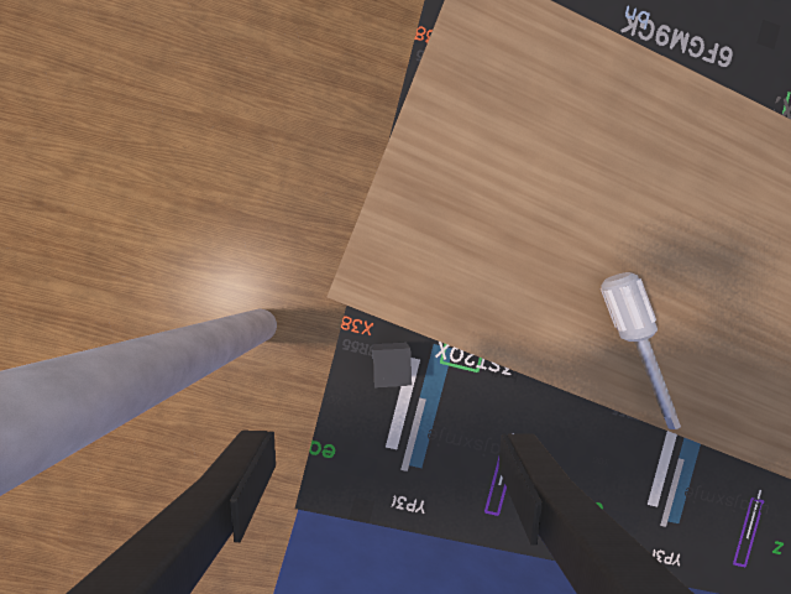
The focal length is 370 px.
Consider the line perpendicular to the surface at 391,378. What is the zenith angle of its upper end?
0°.
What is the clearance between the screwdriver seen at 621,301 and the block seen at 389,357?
14.1 cm.
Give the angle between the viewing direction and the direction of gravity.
5°.
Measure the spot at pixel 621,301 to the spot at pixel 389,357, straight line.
16.0 cm.
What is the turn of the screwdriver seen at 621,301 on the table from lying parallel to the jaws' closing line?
66°.
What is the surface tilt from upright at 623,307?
37°.
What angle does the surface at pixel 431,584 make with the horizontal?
90°.
